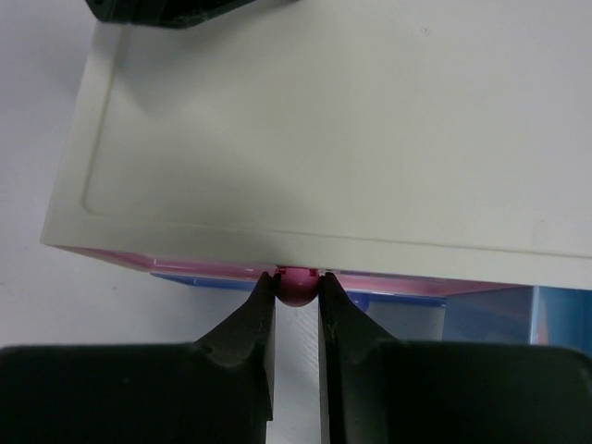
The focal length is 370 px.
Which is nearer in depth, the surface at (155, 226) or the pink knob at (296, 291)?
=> surface at (155, 226)
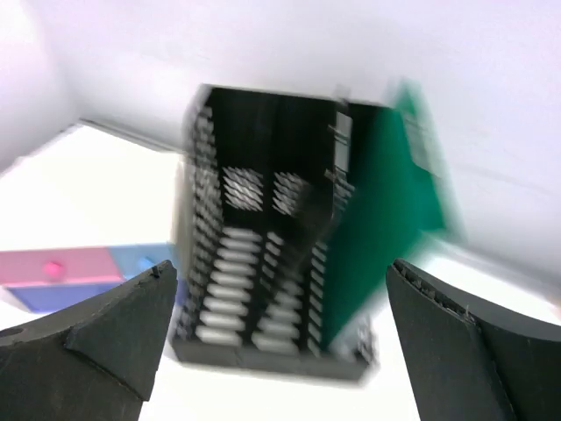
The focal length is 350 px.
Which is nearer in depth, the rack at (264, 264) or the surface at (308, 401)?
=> surface at (308, 401)
